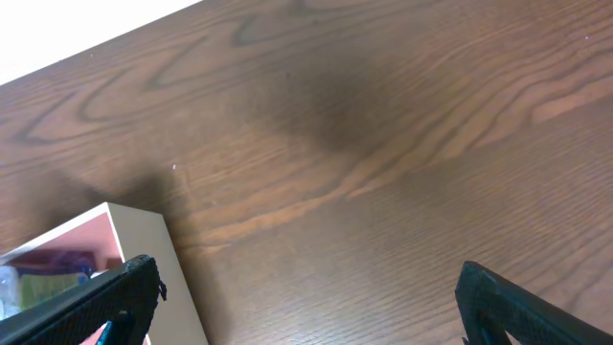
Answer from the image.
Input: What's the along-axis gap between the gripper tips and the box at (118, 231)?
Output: 0.158 m
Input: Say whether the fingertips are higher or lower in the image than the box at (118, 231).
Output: lower
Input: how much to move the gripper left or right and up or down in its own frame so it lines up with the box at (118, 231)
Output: left 0.168 m; down 0.094 m
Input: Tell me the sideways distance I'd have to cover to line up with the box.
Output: left 0.168 m
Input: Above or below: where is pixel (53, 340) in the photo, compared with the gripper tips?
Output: below
